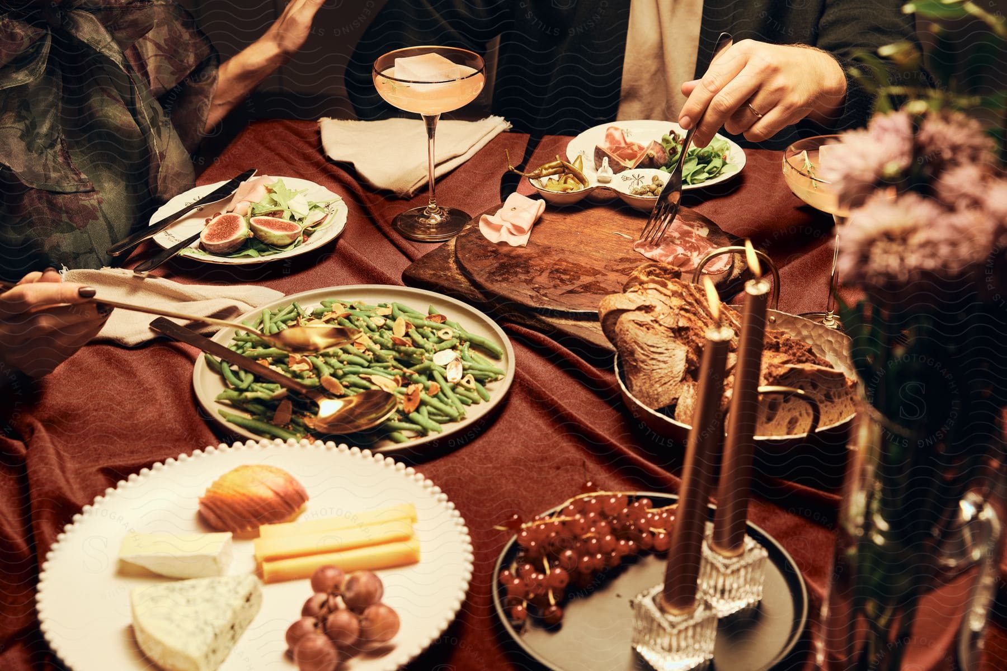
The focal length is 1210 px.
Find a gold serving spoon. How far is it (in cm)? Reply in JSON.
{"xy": [327, 405], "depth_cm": 99.7}
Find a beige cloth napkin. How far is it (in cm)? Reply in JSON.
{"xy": [164, 298], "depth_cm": 117.8}
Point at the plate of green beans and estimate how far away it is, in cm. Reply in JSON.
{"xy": [386, 357], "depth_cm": 106.5}
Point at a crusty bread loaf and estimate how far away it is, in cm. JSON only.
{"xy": [677, 352], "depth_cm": 97.0}
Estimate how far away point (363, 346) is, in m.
1.07
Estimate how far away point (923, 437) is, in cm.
67.3
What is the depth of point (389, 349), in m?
1.08
